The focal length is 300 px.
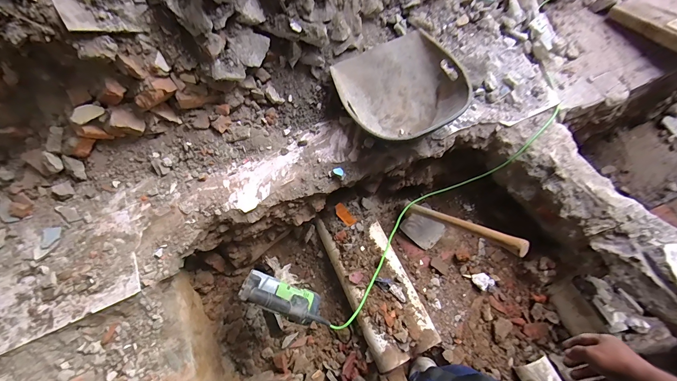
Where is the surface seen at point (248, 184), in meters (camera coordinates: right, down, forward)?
(-0.302, -0.021, 1.014)

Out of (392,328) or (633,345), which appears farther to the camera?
(633,345)

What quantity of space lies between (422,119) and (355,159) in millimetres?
276

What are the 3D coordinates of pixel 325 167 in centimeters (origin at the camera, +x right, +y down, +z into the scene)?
(-4.3, -7.9, 102.9)

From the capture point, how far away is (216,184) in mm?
1028

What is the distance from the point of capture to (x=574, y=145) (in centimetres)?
100.8

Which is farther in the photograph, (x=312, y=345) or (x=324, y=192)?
(x=312, y=345)

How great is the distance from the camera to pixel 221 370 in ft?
3.625

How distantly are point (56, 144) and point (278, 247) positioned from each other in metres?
0.813

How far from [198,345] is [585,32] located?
6.198 feet

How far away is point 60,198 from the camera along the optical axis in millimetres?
1024

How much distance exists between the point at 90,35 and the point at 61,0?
0.314 feet

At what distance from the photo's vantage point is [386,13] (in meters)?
1.080

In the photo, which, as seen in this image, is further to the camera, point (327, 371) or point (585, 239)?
point (327, 371)

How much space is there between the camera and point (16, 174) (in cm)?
104.6

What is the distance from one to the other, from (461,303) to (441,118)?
27.45 inches

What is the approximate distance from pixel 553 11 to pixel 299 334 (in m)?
1.728

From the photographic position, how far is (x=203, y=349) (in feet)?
3.391

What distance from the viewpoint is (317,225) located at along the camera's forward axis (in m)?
1.247

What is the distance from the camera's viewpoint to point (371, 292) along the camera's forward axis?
1085 millimetres

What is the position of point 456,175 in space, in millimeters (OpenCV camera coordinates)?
(479, -62, 1234)
